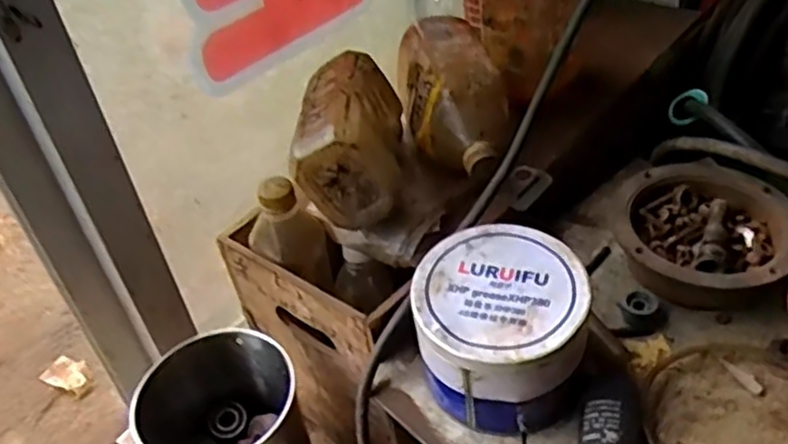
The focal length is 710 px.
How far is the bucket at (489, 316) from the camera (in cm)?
52.7
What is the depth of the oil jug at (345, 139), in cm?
62.2
